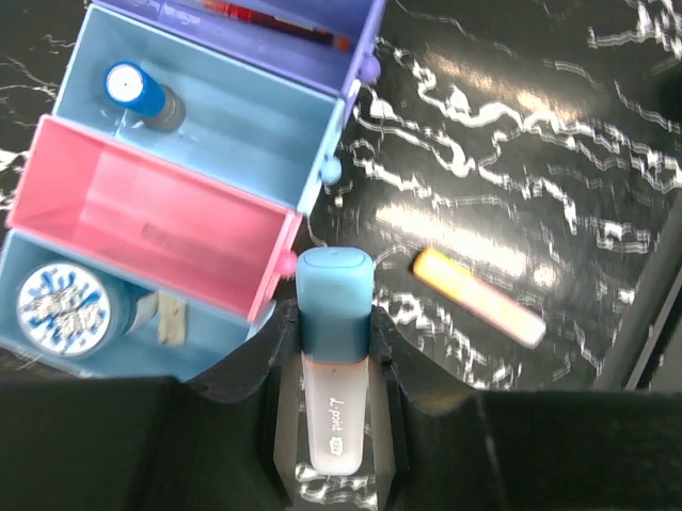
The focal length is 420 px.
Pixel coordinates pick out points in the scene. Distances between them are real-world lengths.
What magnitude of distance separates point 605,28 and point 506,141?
120 mm

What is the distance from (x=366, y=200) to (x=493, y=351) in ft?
0.538

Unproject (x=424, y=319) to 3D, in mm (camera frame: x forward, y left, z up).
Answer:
(341, -68, -53)

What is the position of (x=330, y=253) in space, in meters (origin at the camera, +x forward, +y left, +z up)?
(0.128, 0.003, 0.001)

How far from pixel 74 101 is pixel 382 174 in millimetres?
218

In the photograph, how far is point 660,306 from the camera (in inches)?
13.67

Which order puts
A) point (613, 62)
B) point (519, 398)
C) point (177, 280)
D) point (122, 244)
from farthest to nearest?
1. point (613, 62)
2. point (122, 244)
3. point (177, 280)
4. point (519, 398)

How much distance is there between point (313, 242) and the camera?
33.6 cm

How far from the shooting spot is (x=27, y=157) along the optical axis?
32.9 cm

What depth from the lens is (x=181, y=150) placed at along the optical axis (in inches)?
12.83

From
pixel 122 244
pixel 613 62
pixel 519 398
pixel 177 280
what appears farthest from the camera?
pixel 613 62

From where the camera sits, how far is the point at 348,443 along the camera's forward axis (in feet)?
0.552

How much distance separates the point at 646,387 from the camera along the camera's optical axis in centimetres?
34.7

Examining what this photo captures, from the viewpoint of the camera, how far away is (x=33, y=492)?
29 mm

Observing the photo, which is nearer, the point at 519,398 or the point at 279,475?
the point at 519,398

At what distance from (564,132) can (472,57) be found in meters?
0.096

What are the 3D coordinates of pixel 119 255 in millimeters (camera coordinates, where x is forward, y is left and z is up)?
(280, 150, 0)

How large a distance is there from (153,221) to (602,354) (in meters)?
0.385

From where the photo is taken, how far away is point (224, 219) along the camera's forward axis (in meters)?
0.329

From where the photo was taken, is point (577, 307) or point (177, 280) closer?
point (177, 280)

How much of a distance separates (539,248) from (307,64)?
0.237 m

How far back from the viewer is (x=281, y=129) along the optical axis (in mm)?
326

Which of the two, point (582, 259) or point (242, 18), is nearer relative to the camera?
point (242, 18)
